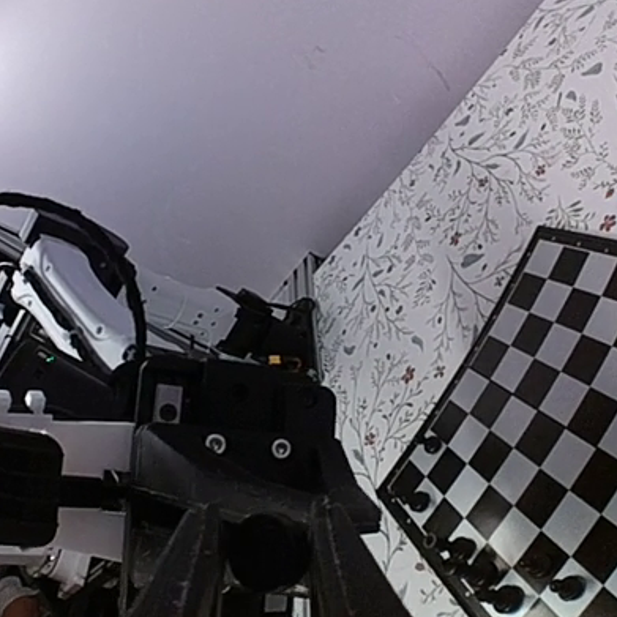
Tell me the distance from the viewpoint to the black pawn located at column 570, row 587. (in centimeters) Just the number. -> 23.4
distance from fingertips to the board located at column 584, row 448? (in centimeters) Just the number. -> 29.4
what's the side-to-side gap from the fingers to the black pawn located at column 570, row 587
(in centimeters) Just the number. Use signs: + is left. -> -18.3
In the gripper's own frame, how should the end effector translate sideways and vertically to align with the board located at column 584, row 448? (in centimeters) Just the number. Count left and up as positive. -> (-21.1, -14.9)
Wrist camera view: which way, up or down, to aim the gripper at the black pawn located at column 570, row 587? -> down
